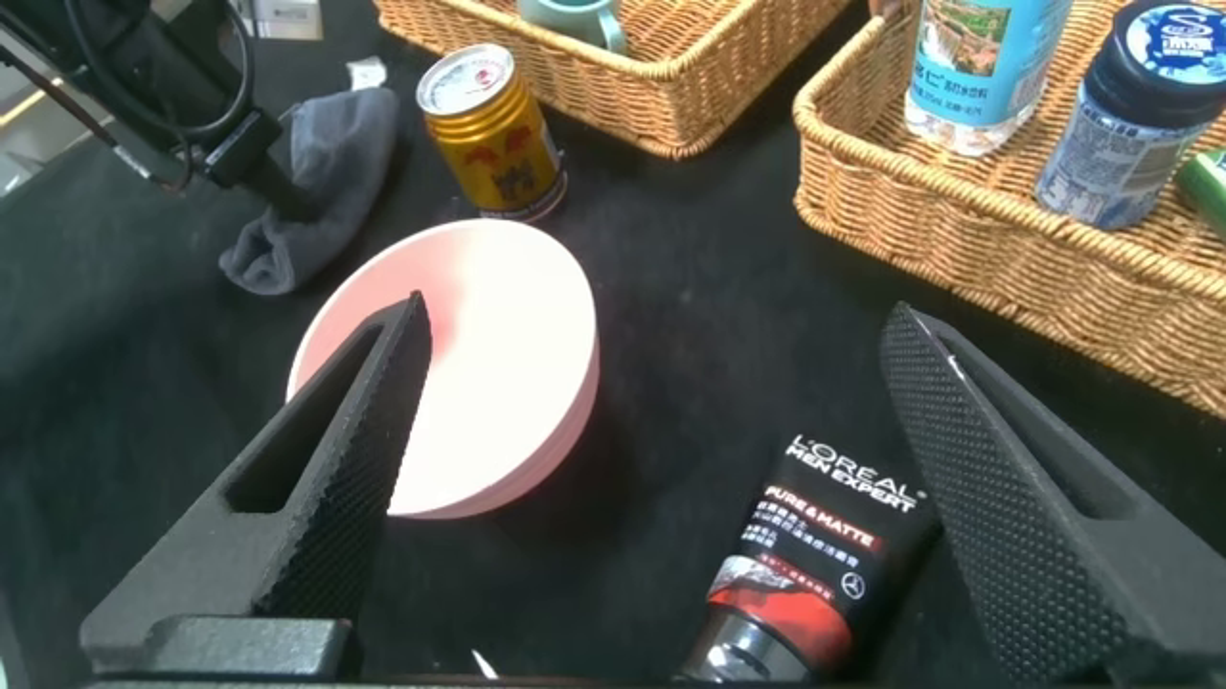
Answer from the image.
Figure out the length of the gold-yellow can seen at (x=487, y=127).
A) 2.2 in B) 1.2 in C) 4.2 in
C
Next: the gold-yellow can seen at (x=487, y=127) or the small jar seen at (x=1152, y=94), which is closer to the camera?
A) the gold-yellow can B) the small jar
B
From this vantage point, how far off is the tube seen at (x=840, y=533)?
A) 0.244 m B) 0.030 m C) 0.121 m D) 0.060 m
A
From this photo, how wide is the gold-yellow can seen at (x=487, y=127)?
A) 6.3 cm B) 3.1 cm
A
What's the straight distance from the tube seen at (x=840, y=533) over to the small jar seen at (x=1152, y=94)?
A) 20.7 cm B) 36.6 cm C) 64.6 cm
A
